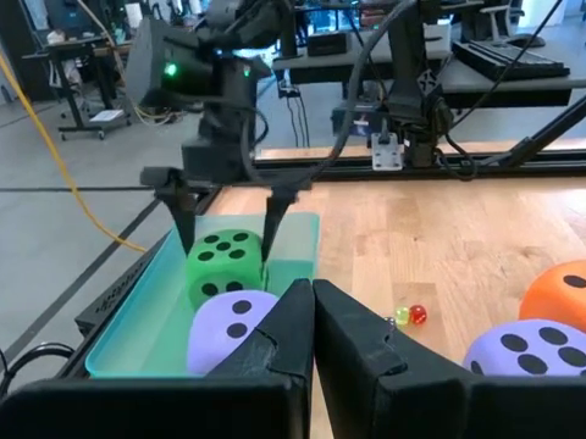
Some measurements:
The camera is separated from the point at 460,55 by 1.21 m.
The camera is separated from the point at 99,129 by 4.23 m.
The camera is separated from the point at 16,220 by 2.68 m.
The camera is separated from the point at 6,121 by 5.11 m.
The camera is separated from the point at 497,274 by 0.47 m.
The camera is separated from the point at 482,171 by 0.68 m.
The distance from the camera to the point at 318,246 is 0.54 m.
